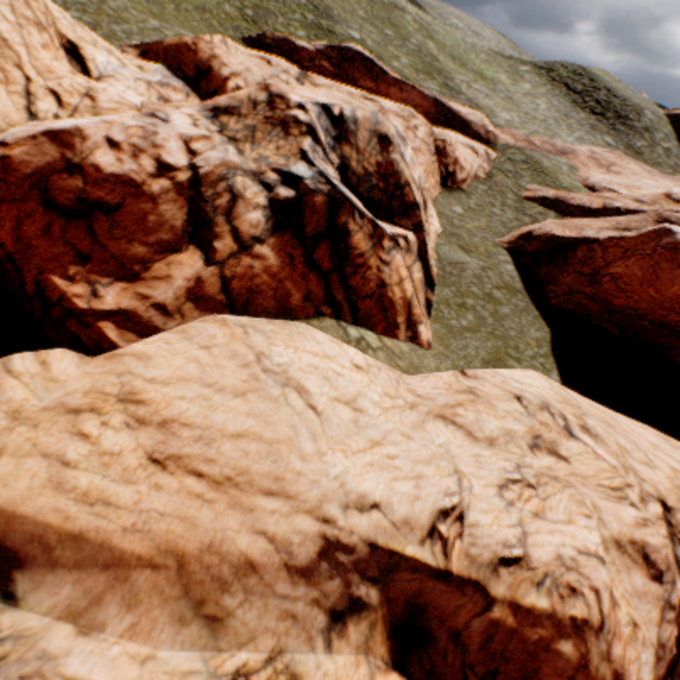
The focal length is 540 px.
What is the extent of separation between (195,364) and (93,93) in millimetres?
12739

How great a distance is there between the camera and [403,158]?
19521 mm

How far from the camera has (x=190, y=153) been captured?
14825 mm

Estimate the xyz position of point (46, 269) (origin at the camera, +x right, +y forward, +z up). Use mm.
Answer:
(-6849, 12823, 1713)

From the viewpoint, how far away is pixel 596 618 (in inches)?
391

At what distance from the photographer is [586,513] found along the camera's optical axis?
38.0 feet

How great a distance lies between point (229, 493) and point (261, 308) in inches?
230

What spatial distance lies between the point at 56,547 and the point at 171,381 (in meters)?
3.64

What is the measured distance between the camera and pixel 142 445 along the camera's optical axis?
1064cm

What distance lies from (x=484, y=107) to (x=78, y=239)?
1488 inches

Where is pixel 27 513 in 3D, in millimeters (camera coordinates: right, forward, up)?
(-5109, 9373, -2785)

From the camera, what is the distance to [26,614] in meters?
8.96

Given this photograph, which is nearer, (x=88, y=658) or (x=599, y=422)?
(x=88, y=658)

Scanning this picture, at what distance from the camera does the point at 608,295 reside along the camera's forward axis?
77.2 feet

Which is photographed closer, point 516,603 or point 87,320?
point 516,603

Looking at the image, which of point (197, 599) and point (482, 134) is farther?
point (482, 134)

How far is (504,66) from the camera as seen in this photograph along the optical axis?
5651 centimetres

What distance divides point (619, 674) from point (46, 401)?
11.7 m

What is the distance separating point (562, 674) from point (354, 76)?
3344cm

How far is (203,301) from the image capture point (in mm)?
13939

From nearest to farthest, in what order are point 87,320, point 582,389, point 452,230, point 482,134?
point 87,320, point 582,389, point 452,230, point 482,134

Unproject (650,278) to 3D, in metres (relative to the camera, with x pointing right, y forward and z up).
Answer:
(12.92, 21.89, 2.65)

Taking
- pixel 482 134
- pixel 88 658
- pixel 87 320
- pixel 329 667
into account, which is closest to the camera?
pixel 88 658
